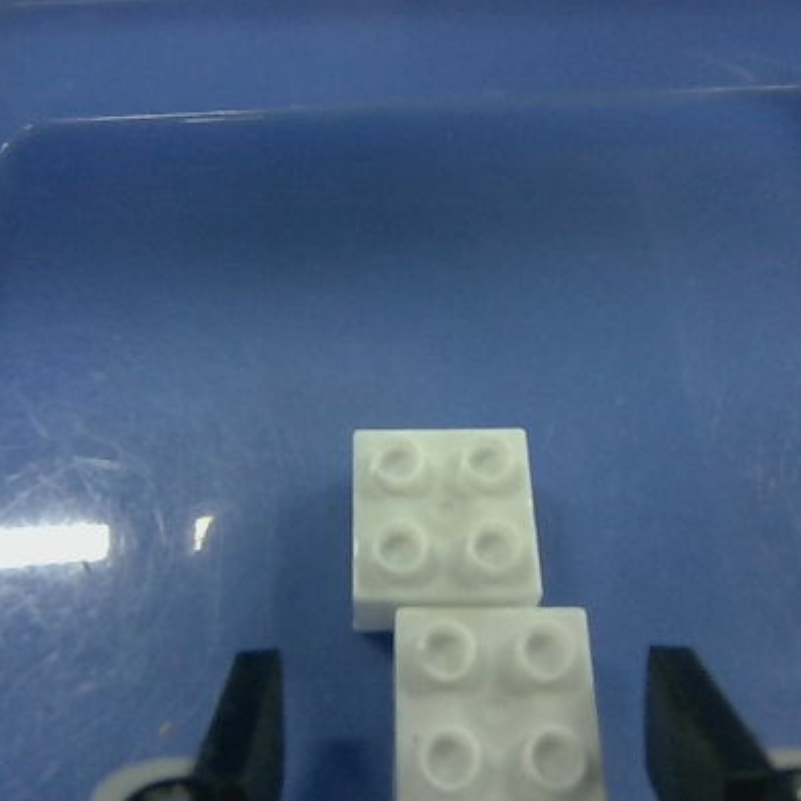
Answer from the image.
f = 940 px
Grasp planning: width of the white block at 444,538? 0.031 m
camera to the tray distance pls 0.228 m
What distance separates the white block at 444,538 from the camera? 0.163 m
